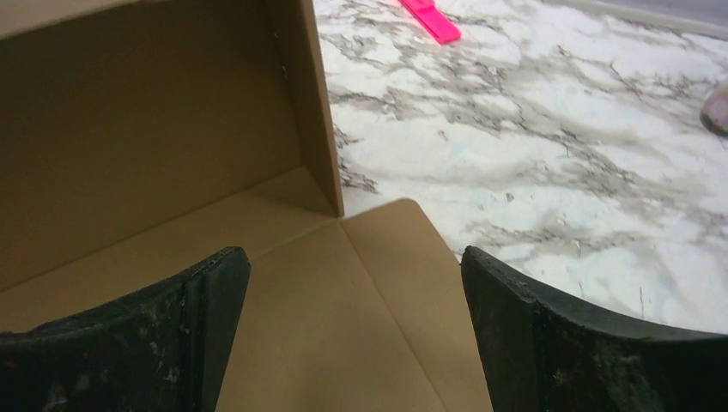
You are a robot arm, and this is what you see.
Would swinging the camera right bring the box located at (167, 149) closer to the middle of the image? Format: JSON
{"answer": "no"}
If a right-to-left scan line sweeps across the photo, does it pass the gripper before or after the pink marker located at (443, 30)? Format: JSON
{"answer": "after"}
